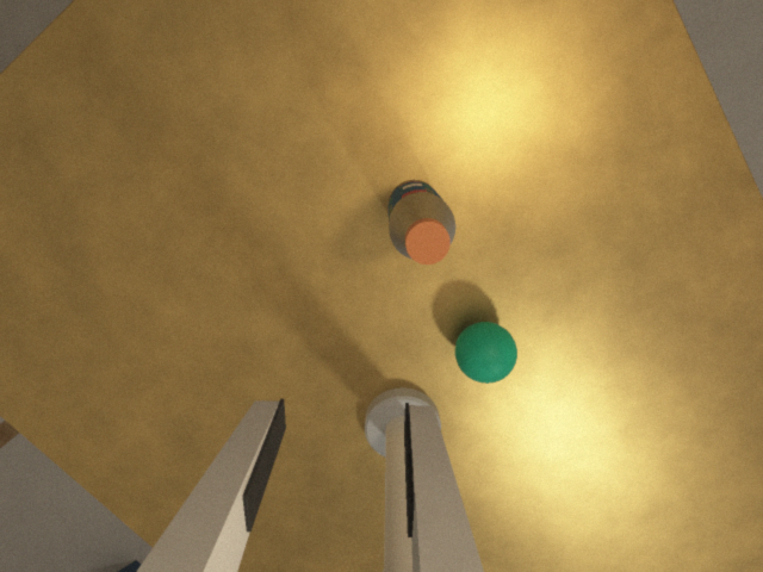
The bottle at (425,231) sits 204 mm from the gripper's fingertips.
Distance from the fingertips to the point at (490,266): 392 mm.
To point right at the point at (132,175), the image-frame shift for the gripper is up.
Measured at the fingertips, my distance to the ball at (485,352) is 353 mm.
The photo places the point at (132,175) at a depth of 454 mm.
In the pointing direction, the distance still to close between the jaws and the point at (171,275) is 360 mm.
